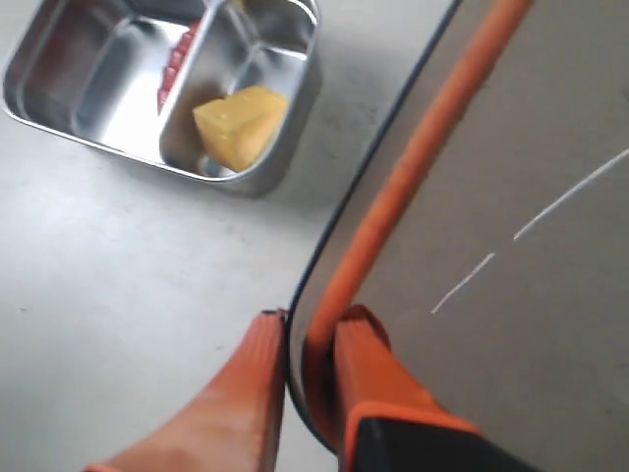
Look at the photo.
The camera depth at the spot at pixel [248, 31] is 0.386 m.
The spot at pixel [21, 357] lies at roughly 0.360 m from the camera.
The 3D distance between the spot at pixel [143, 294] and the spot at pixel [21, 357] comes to 0.103 m.
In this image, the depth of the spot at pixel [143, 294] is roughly 0.356 m.
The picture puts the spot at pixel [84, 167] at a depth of 0.400 m.
